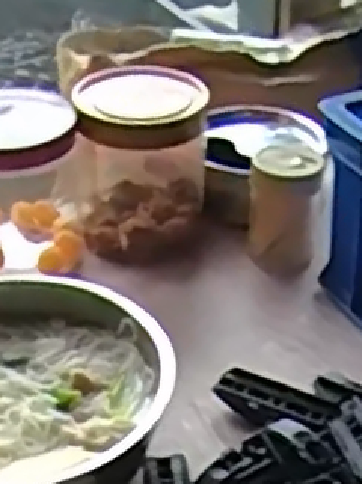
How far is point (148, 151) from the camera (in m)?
0.64
